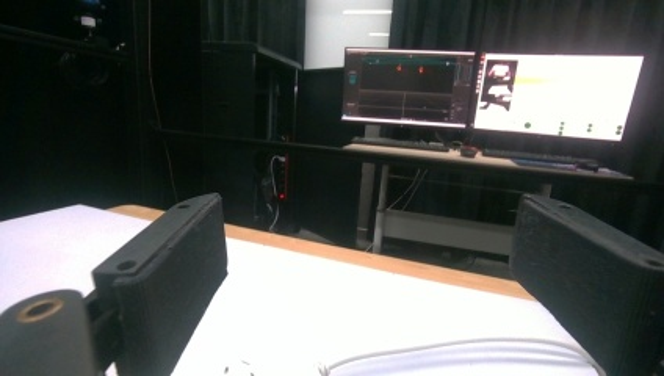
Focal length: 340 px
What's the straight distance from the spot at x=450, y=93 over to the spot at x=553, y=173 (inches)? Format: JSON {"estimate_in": 28.5}
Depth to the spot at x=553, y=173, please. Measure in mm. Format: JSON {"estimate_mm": 1038}
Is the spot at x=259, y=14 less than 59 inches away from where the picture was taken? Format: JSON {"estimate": false}
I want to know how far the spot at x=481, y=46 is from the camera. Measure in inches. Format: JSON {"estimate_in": 76.4}
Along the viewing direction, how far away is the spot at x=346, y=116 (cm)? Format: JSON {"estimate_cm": 177.9}
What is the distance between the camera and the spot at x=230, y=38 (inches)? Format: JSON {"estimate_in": 97.1}
